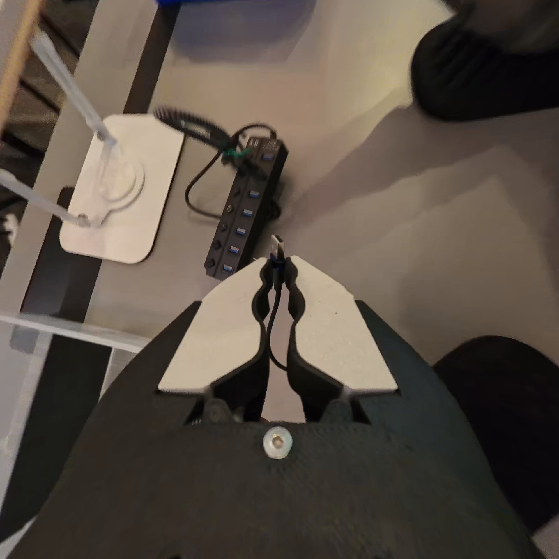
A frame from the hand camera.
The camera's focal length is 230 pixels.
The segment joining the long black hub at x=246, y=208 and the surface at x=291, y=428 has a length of 0.246 meters.
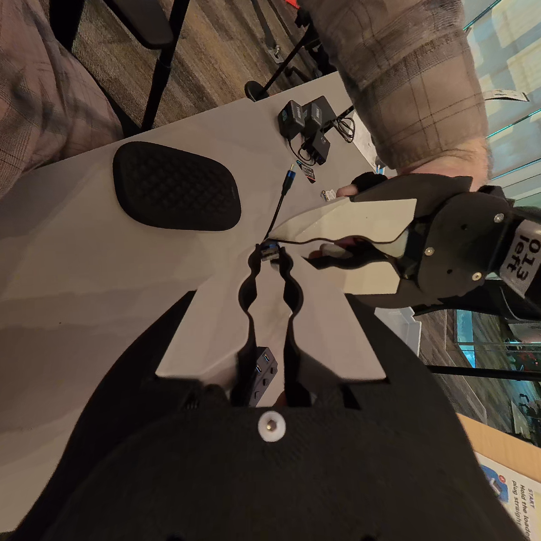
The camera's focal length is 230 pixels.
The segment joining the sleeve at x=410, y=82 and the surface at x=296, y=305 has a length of 0.205 meters.
